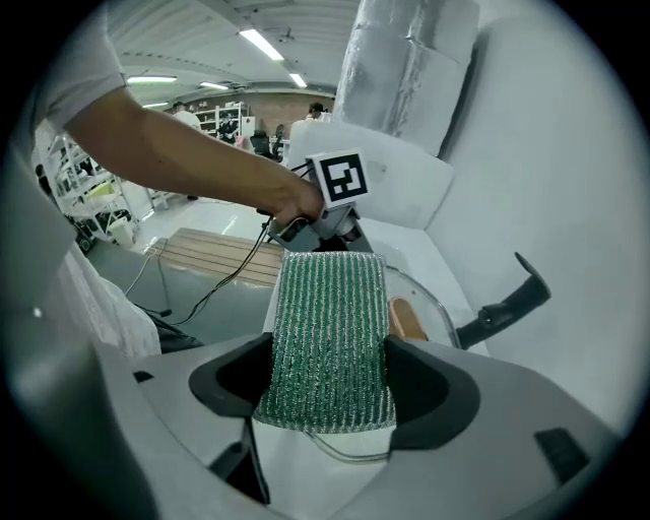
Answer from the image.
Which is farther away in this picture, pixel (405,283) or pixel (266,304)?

pixel (266,304)

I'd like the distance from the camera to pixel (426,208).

approximately 45.4 cm

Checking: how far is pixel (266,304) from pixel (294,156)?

approximately 95.3 cm

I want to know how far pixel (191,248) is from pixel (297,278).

approximately 189.1 cm

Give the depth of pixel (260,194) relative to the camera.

approximately 17.5 cm

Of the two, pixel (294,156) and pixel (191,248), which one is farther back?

pixel (191,248)

